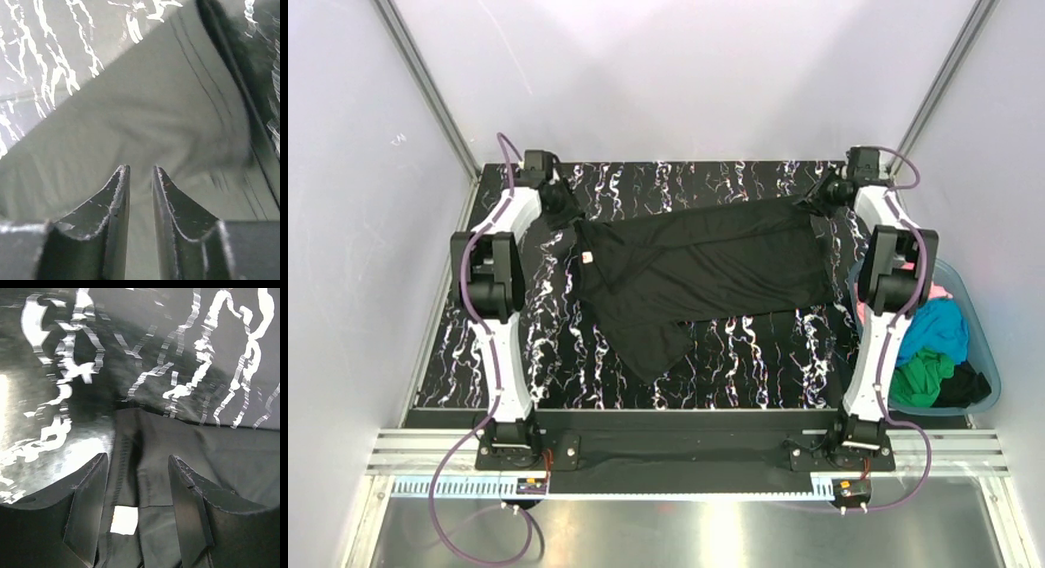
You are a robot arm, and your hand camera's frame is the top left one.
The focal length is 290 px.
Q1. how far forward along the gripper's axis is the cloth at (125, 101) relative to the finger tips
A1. Approx. 8 cm.

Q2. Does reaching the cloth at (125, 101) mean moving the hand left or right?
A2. Confirmed: left.

